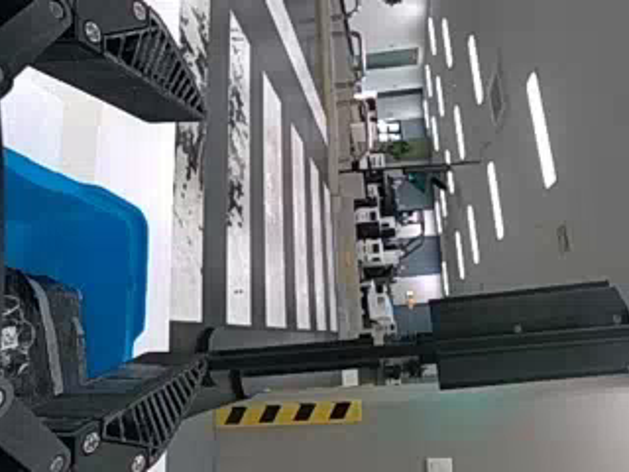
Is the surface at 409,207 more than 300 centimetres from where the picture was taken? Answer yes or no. yes
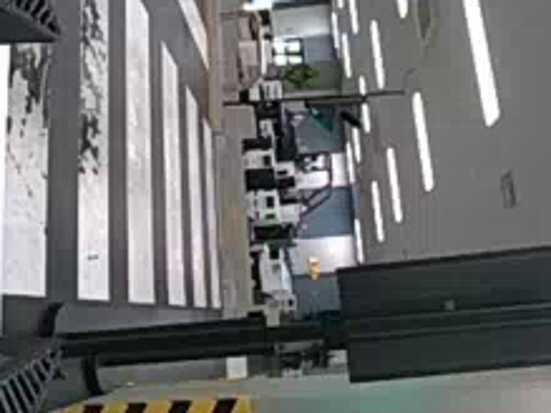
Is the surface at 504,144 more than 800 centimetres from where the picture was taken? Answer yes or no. no
